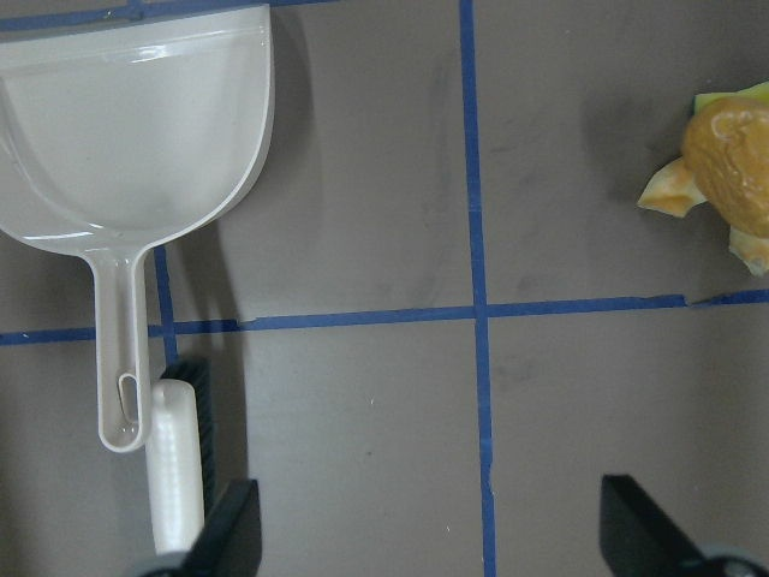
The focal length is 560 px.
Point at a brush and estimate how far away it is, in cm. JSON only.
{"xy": [182, 470], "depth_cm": 38.5}
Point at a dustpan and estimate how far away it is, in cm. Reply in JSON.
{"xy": [133, 134], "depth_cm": 41.7}
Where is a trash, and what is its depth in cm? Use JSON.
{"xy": [727, 168], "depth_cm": 33.7}
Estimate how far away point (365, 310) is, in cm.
42.7
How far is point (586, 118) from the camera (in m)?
0.41
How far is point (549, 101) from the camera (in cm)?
40.5
